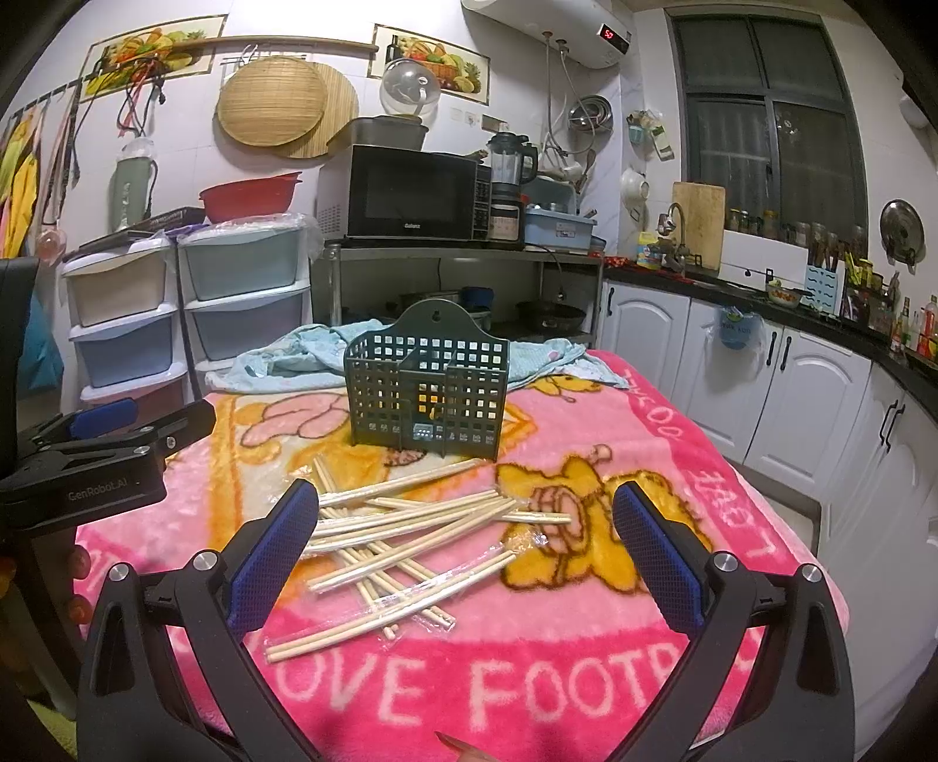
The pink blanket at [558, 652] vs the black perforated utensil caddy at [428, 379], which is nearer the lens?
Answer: the pink blanket
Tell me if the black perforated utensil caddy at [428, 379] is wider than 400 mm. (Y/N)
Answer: N
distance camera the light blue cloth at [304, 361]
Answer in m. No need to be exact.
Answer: 0.59 m
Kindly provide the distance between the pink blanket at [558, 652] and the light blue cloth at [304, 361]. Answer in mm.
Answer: 572 mm
